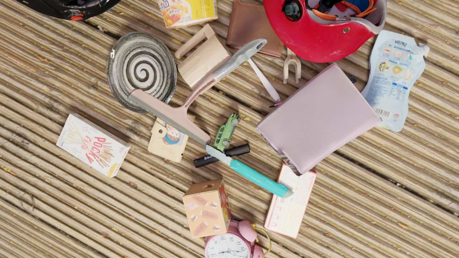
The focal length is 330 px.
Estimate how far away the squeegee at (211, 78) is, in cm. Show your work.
Opposite edges: (264, 38), (203, 146)
Real size: about 24.1 cm
Apparent size = sqrt((264 - 203)^2 + (146 - 38)^2) = 124 px
Depth = focal length * real size / apparent size = 330 * 24.1 / 124 = 64.1 cm
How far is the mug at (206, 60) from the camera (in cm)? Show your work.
Opposite edges: (179, 73), (219, 39)
Real size: about 11.1 cm
Apparent size = sqrt((219 - 179)^2 + (73 - 39)^2) = 52 px
Depth = focal length * real size / apparent size = 330 * 11.1 / 52 = 70.4 cm
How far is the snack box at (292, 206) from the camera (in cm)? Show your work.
Opposite edges: (308, 171), (288, 236)
Real size: about 15.3 cm
Apparent size = sqrt((308 - 288)^2 + (236 - 171)^2) = 68 px
Depth = focal length * real size / apparent size = 330 * 15.3 / 68 = 74.2 cm
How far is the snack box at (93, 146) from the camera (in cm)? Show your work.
Opposite edges: (63, 127), (122, 162)
Real size: about 15.9 cm
Apparent size = sqrt((122 - 63)^2 + (162 - 127)^2) = 69 px
Depth = focal length * real size / apparent size = 330 * 15.9 / 69 = 76.0 cm
